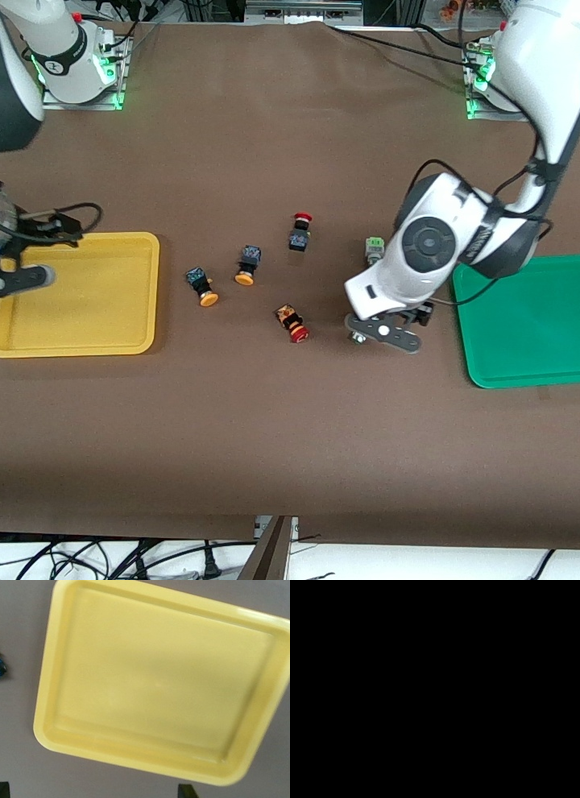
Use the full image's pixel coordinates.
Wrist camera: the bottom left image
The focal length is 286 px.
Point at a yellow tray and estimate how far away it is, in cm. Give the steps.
Location: (173, 679)
Opposite edges: (43, 653), (275, 710)
Span in the image = √((275 − 43)² + (710 − 653)²) = 239 px
Real span ≈ 33.3 cm
Distance = focal length × real span ÷ span in the image = 286 × 33.3 ÷ 239 = 39.8 cm
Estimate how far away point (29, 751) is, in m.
0.468
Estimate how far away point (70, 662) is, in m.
0.412
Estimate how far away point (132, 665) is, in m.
0.412
